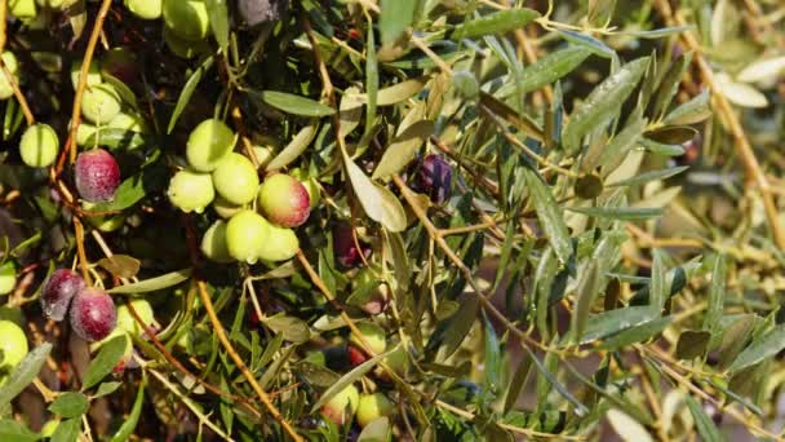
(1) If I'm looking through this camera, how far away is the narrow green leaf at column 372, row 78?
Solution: Somewhere near 58.0 cm.
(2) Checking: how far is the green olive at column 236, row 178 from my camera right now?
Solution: The green olive at column 236, row 178 sits about 61.9 cm away.
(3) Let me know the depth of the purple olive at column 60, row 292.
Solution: Its depth is about 66.1 cm.
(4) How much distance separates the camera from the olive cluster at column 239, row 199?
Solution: Maybe 62.5 cm.
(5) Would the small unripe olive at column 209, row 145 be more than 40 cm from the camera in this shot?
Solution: Yep.
